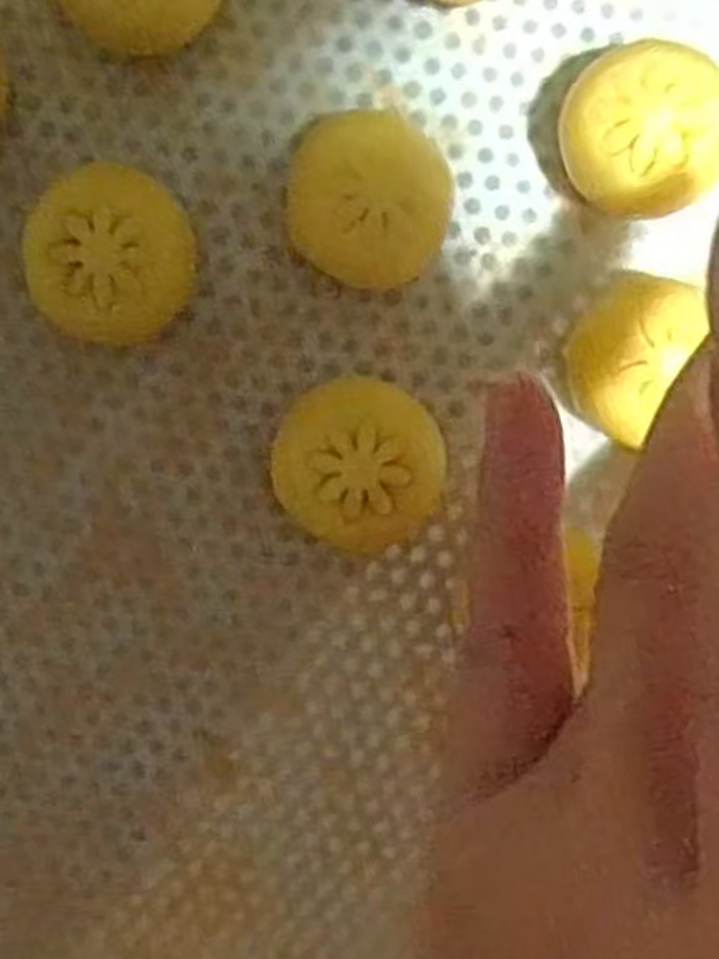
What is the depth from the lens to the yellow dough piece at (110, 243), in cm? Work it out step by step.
Edge pixels: (109, 161), (109, 346)
Actual size across the view ≈ 3.1 cm
Apparent size = 346 − 161 = 185 px
Focal length ≈ 1130 px
Depth = focal length × actual size ÷ apparent size = 1130 × 3.1 ÷ 185 = 18.9 cm
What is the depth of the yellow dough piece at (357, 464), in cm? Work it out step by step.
Edge pixels: (268, 464), (447, 464)
Actual size across the view ≈ 3.1 cm
Apparent size = 447 − 268 = 179 px
Depth = focal length × actual size ÷ apparent size = 1130 × 3.1 ÷ 179 = 19.6 cm
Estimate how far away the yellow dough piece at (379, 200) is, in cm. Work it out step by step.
Edge pixels: (369, 109), (369, 291)
Actual size across the view ≈ 3.0 cm
Apparent size = 291 − 109 = 182 px
Depth = focal length × actual size ÷ apparent size = 1130 × 3.0 ÷ 182 = 18.6 cm
